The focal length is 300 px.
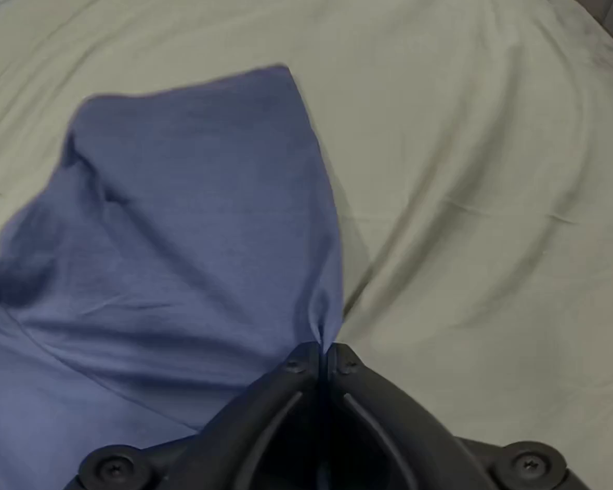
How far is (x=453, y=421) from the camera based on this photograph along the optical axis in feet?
0.40

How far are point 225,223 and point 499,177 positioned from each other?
0.499ft

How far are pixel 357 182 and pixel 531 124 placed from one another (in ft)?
0.47

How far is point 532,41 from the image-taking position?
0.21 meters

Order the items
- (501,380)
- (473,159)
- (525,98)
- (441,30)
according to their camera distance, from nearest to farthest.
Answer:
1. (501,380)
2. (473,159)
3. (525,98)
4. (441,30)

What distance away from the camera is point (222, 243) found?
5.30 inches

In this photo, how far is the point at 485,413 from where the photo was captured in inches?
4.79

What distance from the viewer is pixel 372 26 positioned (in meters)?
0.19

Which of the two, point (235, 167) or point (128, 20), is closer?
point (235, 167)

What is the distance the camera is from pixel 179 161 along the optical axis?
0.461ft

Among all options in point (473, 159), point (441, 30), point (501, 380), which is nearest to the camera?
point (501, 380)

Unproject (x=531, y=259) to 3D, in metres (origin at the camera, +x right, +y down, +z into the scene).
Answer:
(0.128, 0.011, 0.137)

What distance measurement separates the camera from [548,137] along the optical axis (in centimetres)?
15.5

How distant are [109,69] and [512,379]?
0.34 metres

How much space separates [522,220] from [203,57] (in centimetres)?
23.0

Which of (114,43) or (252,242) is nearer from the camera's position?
(252,242)

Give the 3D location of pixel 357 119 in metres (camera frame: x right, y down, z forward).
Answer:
(0.028, -0.068, 0.150)

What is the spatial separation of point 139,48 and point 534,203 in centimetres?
30.5

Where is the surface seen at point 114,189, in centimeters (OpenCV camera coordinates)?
(-10.9, -2.9, 14.4)

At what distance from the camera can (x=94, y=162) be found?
0.14 meters

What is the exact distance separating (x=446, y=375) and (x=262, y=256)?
10.6cm

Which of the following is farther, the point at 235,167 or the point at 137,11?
the point at 137,11

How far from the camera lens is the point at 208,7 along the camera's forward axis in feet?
0.64
